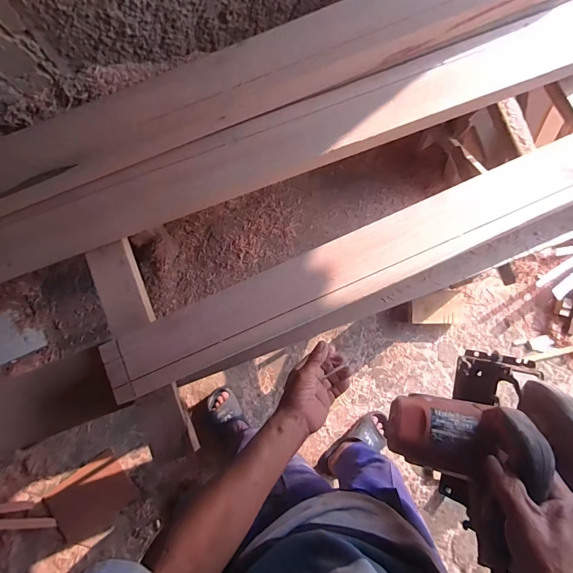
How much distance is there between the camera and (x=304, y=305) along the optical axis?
0.621m

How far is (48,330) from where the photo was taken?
1403 mm

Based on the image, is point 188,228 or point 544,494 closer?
point 544,494

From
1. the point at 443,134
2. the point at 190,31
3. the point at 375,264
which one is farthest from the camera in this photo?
the point at 443,134

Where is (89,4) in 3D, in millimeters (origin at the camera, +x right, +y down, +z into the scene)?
(-365, -523, 667)

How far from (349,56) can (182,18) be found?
39.6 centimetres

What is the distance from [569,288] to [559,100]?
2.616 feet

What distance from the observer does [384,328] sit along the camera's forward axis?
1.362 m

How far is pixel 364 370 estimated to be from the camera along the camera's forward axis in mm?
1357

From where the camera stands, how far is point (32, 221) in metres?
0.658

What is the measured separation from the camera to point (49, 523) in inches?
50.93

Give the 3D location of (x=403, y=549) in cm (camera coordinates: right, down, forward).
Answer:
(13.8, 30.9, 42.3)

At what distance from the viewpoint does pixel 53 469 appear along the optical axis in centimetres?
134.5

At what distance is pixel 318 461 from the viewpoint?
1302mm

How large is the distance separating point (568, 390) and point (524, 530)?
123.9 cm

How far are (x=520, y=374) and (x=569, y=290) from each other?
3.205ft

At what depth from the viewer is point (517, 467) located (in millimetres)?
377

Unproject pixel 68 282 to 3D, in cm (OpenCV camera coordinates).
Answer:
(-88.5, -1.8, 146.0)

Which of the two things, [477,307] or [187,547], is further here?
[477,307]

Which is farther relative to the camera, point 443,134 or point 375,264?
point 443,134

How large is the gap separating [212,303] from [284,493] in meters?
0.335

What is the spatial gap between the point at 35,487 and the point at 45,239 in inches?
44.89

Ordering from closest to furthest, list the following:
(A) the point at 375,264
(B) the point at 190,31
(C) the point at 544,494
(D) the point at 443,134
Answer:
(C) the point at 544,494 < (A) the point at 375,264 < (B) the point at 190,31 < (D) the point at 443,134
